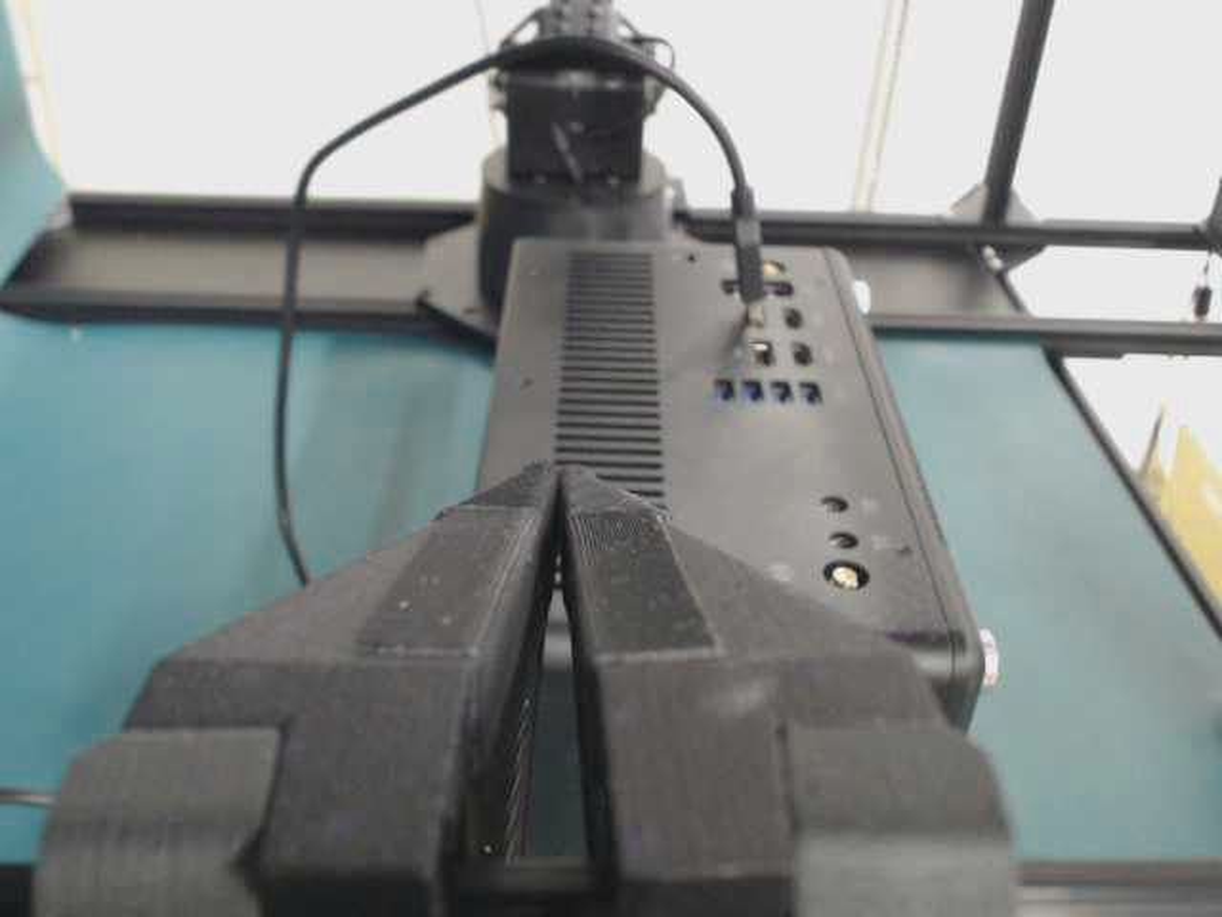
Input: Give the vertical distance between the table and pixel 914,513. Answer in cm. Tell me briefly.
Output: It's 20.0 cm up.
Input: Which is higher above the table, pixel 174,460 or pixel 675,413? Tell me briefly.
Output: It's pixel 675,413.
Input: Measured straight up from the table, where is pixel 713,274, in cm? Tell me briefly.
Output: It's 19.7 cm up.
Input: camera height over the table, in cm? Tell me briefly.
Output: The camera is at 38.8 cm.
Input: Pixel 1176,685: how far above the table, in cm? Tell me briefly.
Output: It's 0.0 cm up.
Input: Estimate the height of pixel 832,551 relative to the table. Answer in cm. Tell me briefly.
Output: It's 19.9 cm up.
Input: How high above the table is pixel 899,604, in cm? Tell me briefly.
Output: It's 19.9 cm up.
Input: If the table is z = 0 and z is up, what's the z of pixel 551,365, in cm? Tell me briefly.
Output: Its height is 19.6 cm.
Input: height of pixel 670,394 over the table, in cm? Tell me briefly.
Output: It's 19.7 cm up.
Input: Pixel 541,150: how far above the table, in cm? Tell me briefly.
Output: It's 13.8 cm up.
